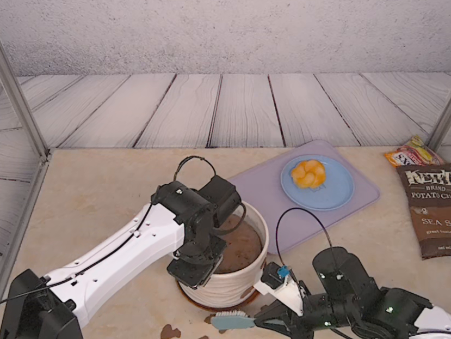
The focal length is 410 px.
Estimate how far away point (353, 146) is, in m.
1.26
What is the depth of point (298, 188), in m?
1.12
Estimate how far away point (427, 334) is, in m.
0.53
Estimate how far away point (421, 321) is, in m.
0.55
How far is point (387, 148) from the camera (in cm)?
123.8
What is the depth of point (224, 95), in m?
1.13
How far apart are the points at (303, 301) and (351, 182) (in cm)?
52.6
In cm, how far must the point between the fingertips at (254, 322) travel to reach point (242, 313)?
3.3
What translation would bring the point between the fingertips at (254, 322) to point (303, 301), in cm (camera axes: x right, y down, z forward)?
7.6, -5.6, -6.2
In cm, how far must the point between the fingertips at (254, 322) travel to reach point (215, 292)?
12.7
